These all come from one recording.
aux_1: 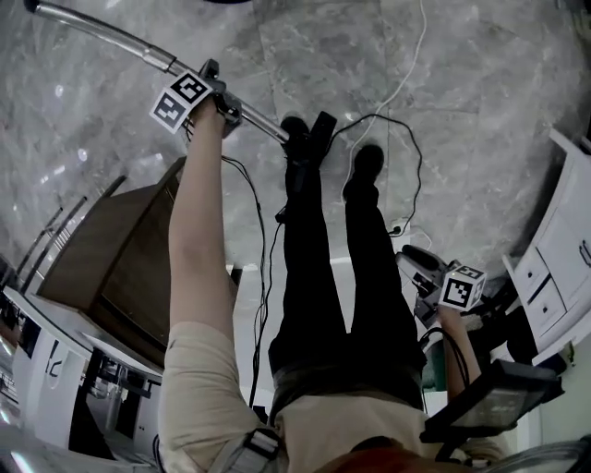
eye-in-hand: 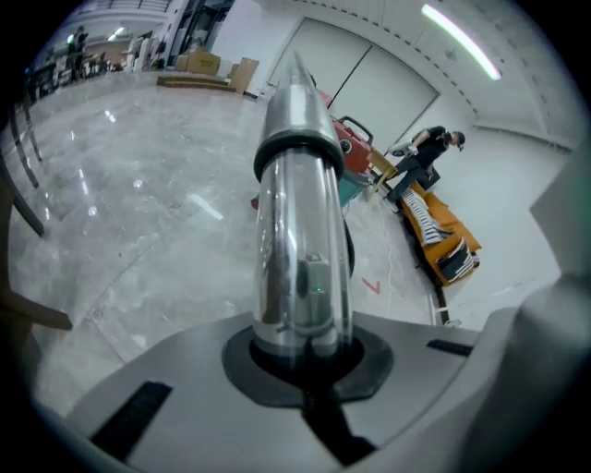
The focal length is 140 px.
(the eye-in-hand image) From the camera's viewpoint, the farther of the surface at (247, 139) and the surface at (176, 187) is the surface at (247, 139).
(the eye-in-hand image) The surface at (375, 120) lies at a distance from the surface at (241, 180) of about 330 cm.
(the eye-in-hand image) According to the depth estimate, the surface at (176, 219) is 37 cm from the camera.
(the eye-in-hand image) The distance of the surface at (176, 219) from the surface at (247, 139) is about 91 cm.
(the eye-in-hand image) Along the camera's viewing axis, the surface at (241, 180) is 63 cm out.
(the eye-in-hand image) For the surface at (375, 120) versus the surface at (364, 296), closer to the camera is the surface at (364, 296).
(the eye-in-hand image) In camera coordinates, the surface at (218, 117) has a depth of 97 cm.
